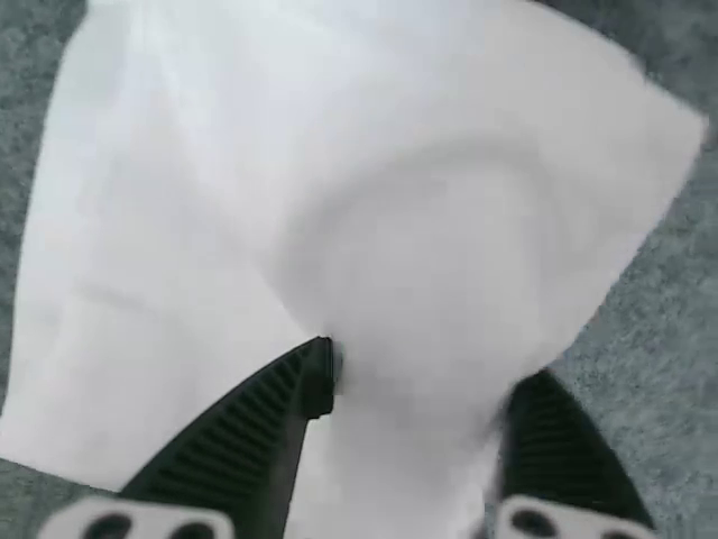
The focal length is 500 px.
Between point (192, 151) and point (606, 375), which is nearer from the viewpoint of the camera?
point (192, 151)

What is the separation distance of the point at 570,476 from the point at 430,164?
0.293ft

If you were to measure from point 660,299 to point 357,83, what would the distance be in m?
0.140

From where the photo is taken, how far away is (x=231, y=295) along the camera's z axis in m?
0.166

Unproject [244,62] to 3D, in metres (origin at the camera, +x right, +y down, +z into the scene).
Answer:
(-0.036, -0.060, 0.146)

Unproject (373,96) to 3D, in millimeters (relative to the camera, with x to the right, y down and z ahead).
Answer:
(1, -50, 146)

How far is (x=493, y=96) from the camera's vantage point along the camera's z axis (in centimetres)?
14.6

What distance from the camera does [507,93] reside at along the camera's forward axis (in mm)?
147

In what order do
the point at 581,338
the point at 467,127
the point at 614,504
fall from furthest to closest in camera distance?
the point at 581,338
the point at 467,127
the point at 614,504

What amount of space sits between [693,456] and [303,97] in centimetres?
21.6

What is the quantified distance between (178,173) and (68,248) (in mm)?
43

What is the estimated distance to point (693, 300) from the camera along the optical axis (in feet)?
0.638

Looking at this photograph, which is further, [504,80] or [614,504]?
[504,80]

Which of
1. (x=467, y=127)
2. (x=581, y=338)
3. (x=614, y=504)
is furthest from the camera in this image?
(x=581, y=338)

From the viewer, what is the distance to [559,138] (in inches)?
5.90

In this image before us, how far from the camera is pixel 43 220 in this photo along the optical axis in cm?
15.9

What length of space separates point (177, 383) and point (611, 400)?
167mm

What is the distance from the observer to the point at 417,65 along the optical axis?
144 millimetres

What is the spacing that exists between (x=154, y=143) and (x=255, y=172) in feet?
0.103

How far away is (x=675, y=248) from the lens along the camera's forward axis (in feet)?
0.615

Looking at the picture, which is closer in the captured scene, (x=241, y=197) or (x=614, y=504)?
(x=614, y=504)

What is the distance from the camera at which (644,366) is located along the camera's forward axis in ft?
0.663

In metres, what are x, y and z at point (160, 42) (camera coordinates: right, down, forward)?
(-0.060, -0.066, 0.147)
